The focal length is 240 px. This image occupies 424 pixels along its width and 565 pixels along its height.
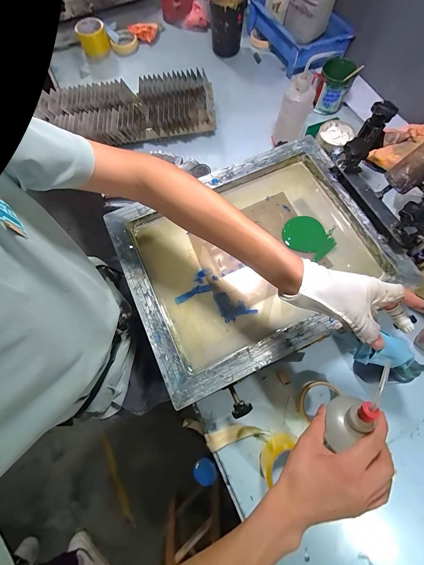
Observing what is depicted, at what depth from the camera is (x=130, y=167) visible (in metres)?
0.323

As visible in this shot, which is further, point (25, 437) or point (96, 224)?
point (96, 224)

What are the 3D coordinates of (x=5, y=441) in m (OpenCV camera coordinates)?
(-0.192, 0.148, 0.227)

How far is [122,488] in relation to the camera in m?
1.073

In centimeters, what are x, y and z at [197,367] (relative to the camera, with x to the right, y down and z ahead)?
(-2.5, 14.9, 42.8)

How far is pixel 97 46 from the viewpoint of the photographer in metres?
0.883

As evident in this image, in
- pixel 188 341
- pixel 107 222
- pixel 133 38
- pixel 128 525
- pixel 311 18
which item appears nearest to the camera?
pixel 188 341

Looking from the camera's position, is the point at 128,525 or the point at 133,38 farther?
the point at 128,525

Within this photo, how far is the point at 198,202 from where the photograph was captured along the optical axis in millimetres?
329

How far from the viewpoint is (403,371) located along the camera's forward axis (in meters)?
0.400

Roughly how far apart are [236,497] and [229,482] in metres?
0.026

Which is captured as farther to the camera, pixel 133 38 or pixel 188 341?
pixel 133 38

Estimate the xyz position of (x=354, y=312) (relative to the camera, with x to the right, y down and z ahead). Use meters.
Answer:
(0.165, 0.035, 0.283)

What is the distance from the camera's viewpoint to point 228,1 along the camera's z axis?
2.395ft

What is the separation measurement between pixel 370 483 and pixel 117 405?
1.484ft

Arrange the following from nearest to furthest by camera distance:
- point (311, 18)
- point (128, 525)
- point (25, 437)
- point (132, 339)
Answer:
point (25, 437) < point (132, 339) < point (311, 18) < point (128, 525)

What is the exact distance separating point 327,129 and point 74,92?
73.2 centimetres

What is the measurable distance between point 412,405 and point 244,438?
1.126ft

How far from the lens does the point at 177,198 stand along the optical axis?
0.332 metres

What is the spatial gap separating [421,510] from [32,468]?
1.473 meters

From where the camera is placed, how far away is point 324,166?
0.540 metres

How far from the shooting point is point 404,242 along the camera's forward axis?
1.471ft

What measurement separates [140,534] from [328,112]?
1749 millimetres
